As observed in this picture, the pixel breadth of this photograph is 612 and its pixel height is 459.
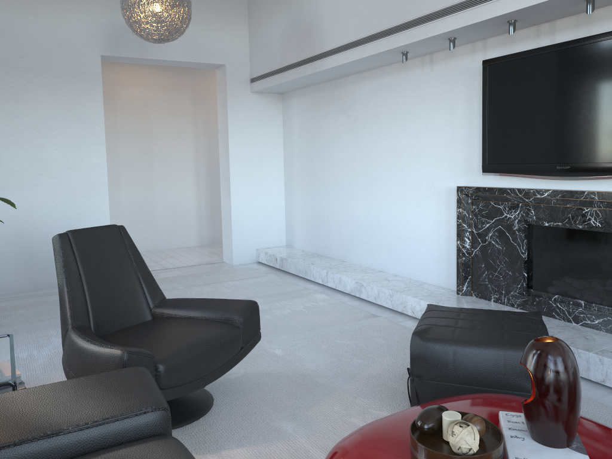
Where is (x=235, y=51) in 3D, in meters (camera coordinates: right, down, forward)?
(-0.76, -1.68, 5.70)

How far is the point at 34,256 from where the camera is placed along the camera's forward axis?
4862mm

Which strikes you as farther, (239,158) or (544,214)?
(239,158)

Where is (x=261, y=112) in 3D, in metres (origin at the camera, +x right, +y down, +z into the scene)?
(-0.50, -1.07, 5.90)

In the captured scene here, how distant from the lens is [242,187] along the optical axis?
5.85m

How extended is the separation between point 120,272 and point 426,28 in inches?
93.6

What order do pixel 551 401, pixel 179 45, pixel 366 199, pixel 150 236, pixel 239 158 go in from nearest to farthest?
pixel 551 401 < pixel 366 199 < pixel 179 45 < pixel 239 158 < pixel 150 236

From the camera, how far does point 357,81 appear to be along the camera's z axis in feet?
15.5

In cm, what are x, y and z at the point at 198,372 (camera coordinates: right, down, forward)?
(-45, 69, 221)

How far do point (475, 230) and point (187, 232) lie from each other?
4.54 metres

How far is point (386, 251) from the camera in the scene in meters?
4.53

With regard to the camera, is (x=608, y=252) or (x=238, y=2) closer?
(x=608, y=252)

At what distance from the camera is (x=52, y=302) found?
4.38 meters

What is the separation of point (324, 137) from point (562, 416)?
4.12m

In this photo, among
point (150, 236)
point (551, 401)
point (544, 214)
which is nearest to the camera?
point (551, 401)

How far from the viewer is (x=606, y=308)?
9.50 ft

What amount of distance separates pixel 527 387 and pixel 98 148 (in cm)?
433

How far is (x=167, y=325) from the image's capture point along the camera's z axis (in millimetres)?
2483

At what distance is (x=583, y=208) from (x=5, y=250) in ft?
15.1

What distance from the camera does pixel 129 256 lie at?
2.67m

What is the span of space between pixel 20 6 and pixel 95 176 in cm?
161

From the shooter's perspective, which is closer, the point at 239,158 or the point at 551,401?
the point at 551,401

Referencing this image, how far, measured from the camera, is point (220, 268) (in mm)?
5661
